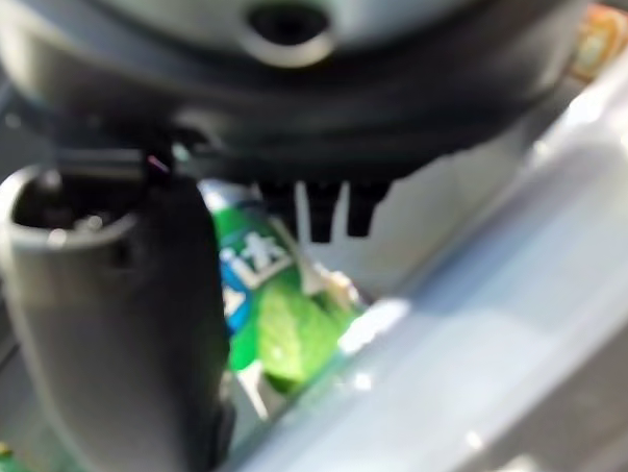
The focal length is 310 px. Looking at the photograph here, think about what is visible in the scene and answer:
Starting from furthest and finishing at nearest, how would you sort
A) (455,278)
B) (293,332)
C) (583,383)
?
(293,332), (455,278), (583,383)

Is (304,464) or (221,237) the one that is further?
(221,237)

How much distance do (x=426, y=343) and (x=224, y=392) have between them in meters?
0.049

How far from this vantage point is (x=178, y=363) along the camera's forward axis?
6.0cm

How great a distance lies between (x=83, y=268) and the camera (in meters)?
0.049

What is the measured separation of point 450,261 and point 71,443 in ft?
0.277

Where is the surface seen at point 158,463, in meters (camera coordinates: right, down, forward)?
(-0.033, 0.049, 0.066)

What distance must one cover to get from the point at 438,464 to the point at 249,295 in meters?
0.061

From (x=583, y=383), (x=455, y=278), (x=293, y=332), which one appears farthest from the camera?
(x=293, y=332)

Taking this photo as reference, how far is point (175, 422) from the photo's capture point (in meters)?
0.063

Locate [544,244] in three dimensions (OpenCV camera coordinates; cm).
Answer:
(3.9, 0.1, 5.2)

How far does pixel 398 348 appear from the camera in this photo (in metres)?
0.061

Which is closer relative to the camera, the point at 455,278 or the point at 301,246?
the point at 455,278

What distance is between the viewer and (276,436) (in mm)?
71

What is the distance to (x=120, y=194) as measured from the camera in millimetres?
54

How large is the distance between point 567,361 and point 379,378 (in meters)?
0.031

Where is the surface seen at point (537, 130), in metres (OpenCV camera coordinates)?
(0.210, -0.099, 0.292)

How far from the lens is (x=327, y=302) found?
0.097 metres

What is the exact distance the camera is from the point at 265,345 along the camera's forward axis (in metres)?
0.090

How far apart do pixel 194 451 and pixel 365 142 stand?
0.077 metres

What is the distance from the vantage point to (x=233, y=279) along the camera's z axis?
0.091m

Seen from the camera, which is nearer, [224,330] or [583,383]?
[583,383]

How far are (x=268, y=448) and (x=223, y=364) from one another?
0.022 m
